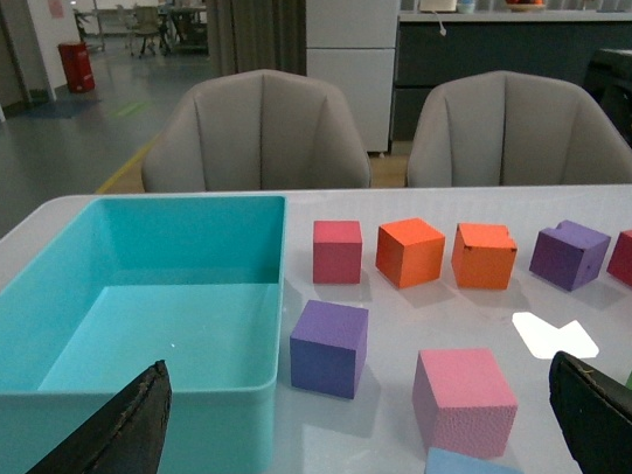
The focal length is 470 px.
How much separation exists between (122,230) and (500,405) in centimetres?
46.7

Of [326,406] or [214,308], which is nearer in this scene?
[326,406]

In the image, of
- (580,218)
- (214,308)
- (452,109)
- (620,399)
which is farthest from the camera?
(452,109)

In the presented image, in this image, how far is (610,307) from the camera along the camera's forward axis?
0.541 metres

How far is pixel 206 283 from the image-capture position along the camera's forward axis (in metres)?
0.578

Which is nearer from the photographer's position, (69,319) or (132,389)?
(132,389)

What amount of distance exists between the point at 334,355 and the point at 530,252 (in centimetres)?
39.3

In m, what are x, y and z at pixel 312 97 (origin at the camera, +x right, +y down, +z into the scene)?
(-0.008, -0.298, 1.012)

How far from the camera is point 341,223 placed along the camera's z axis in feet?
1.945

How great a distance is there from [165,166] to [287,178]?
0.844 feet

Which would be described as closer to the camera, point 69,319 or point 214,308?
point 69,319

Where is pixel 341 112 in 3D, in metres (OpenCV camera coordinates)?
(0.054, -0.262, 1.001)

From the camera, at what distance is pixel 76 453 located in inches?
2.85

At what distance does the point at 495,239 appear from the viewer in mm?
556

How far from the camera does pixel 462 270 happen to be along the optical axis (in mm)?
559

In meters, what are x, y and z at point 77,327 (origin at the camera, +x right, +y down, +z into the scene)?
(-0.259, 0.098, 0.494)

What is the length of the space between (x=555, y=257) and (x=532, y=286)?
44 millimetres

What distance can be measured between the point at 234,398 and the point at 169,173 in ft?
2.459

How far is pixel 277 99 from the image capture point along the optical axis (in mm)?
1021

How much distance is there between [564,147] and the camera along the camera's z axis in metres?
1.031

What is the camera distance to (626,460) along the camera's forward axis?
0.077 m

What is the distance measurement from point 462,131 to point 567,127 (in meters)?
0.226

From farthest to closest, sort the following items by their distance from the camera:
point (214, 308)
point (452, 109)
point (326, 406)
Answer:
point (452, 109), point (214, 308), point (326, 406)
